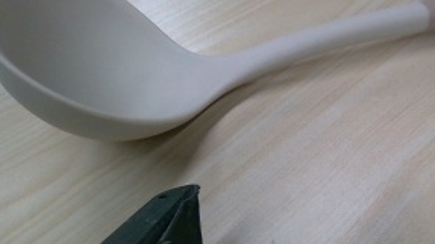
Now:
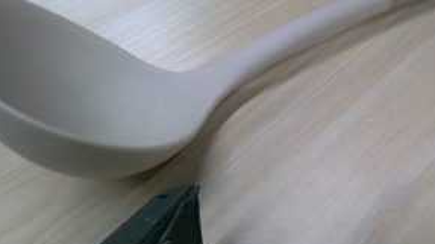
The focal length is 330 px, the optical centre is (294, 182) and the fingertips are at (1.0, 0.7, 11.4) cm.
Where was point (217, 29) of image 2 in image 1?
[229, 14]
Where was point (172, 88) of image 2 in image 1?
[185, 67]
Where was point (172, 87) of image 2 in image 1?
[185, 65]
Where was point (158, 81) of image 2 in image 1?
[174, 57]
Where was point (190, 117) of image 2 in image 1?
[194, 97]
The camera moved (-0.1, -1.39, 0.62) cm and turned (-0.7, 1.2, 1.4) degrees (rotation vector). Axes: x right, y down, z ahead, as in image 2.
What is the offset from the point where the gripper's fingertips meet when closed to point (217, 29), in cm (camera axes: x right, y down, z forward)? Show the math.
Same point in image 1: (229, 14)
Lens distortion: small
Corrected for the turn = (229, 14) rotated by (0.7, -1.2, -1.4) degrees = (217, 10)
Shift in y = 10 - 29 = -19 px
Pixels from centre = 10 - 182 = -172 px
Depth = (focal length * move down - pixels from centre * move ahead) / shift = (330 * (-1.39) - (-172) * 0.62) / (-19) = (-458.7 - (-106.64)) / (-19) = -352.06 / (-19) = 18.5 cm
Right of the camera = (x - centre x) * depth / focal length = (217 - 294) * 18.5 / 330 = -4.3 cm
Down from the camera = (y - centre y) * depth / focal length = (29 - 182) * 18.5 / 330 = -8.6 cm
From the fingertips = (right, down, depth) - fingertips = (-4.3, -8.6, 18.5) - (1.0, 0.7, 11.4) = (-5.3, -9.3, 7.1) cm
Between the fingers? no
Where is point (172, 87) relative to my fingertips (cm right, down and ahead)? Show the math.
Same point in image 1: (185, 65)
Lens distortion: small
Corrected for the turn = (185, 65) rotated by (0.7, -1.2, -1.4) degrees = (174, 62)
Shift in y = 62 - 87 = -25 px
Pixels from centre = 62 - 182 = -120 px
Depth = (focal length * move down - pixels from centre * move ahead) / shift = (330 * (-1.39) - (-120) * 0.62) / (-25) = (-458.7 - (-74.4)) / (-25) = -384.3 / (-25) = 15.4 cm
Right of the camera = (x - centre x) * depth / focal length = (172 - 294) * 15.4 / 330 = -5.7 cm
Down from the camera = (y - centre y) * depth / focal length = (87 - 182) * 15.4 / 330 = -4.4 cm
From the fingertips = (right, down, depth) - fingertips = (-5.7, -4.4, 15.4) - (1.0, 0.7, 11.4) = (-6.7, -5.1, 4.0) cm
Between the fingers? no
